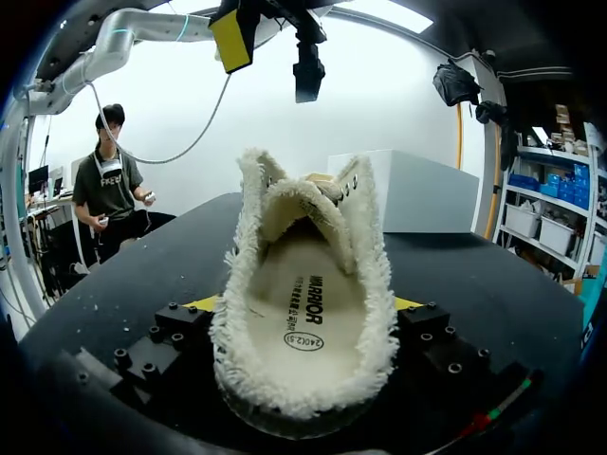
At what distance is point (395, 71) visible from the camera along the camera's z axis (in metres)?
1.147

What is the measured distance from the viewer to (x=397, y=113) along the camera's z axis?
128.2 centimetres

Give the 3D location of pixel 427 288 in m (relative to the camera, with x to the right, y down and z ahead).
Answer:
(0.118, 0.060, 0.158)

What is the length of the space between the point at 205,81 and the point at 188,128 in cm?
43.0

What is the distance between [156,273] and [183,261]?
0.035 metres

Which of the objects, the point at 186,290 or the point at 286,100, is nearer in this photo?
the point at 186,290

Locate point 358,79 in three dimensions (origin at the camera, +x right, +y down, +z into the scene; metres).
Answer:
(0.433, -1.161, 1.222)

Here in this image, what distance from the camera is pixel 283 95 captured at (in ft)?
4.191

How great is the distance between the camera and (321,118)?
4.416 ft

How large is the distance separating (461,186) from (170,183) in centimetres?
189.1

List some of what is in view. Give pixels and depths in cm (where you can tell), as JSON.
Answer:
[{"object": "insole", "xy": [302, 318], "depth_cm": 9.2}, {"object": "tongue", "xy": [296, 203]}]

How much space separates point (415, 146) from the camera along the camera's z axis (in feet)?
4.439

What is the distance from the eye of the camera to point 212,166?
141.7 cm

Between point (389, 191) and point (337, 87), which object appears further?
point (337, 87)

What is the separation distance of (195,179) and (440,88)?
2.032 meters

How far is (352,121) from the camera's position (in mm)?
1344

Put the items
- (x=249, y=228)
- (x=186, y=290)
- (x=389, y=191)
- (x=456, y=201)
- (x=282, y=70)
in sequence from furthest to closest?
(x=282, y=70) > (x=456, y=201) > (x=389, y=191) > (x=186, y=290) > (x=249, y=228)

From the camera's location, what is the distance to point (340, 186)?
16.0 cm
